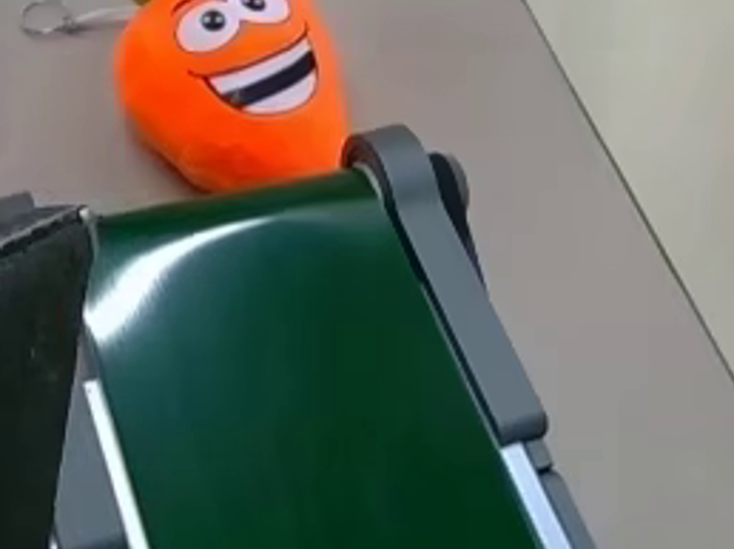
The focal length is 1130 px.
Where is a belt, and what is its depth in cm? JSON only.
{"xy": [294, 416], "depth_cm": 25.7}
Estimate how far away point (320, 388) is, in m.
0.262
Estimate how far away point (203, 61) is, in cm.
32.5
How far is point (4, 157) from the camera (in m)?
0.343
